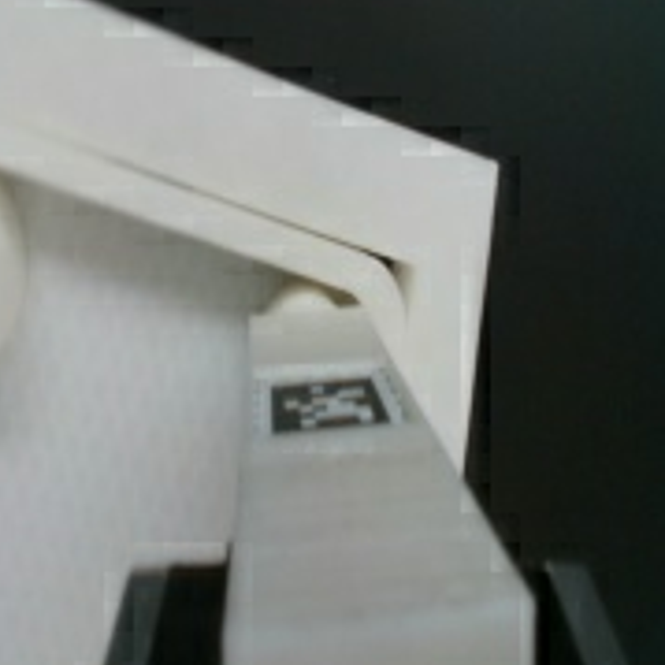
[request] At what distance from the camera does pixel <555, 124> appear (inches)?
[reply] That's 7.7 in.
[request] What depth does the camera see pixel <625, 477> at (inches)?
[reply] Looks like 8.2 in.
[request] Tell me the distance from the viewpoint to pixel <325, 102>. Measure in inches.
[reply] Approximately 6.3 in.
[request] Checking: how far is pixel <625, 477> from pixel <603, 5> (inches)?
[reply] ~3.6 in
